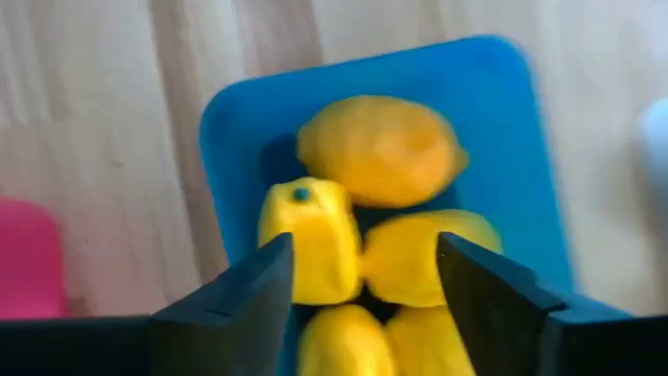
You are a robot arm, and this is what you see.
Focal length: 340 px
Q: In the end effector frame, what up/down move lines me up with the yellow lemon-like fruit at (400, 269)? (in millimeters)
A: A correction of 27mm down.
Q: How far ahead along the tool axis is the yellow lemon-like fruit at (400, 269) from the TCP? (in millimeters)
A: The yellow lemon-like fruit at (400, 269): 27mm.
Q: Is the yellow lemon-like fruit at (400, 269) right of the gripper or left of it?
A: Should be right.
